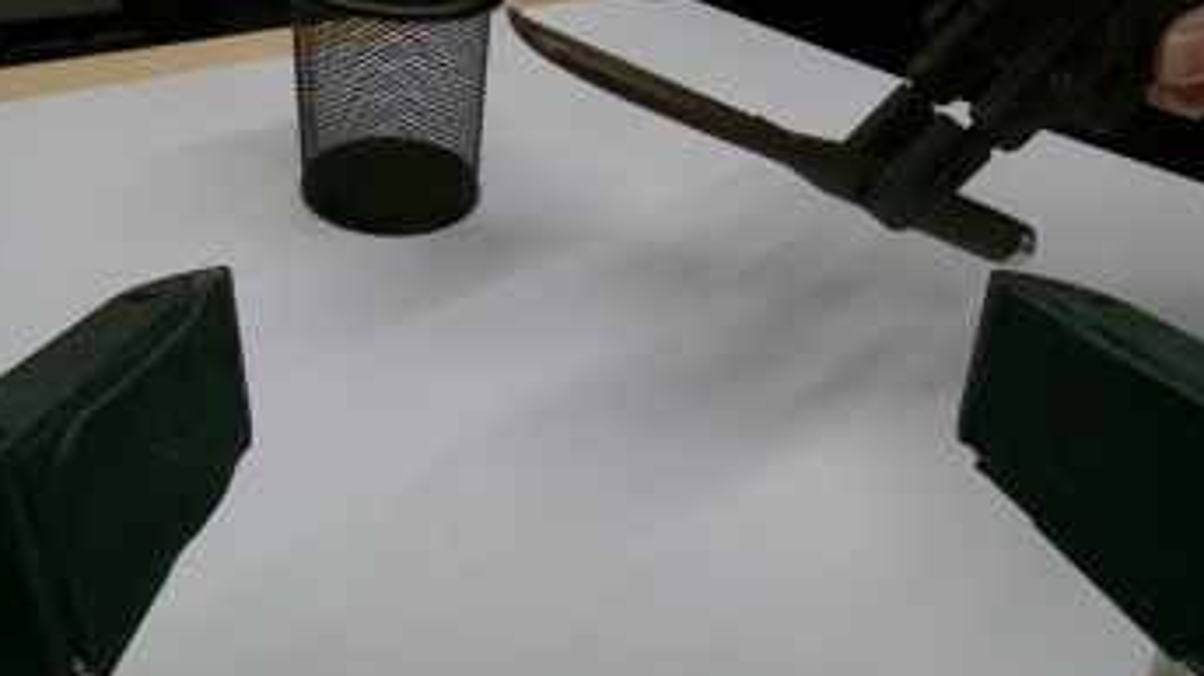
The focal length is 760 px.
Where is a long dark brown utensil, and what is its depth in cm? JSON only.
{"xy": [838, 166], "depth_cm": 25.7}
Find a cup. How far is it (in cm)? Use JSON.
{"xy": [390, 8], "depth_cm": 27.1}
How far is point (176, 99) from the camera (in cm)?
40.9
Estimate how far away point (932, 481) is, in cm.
25.8
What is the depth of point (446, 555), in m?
0.211
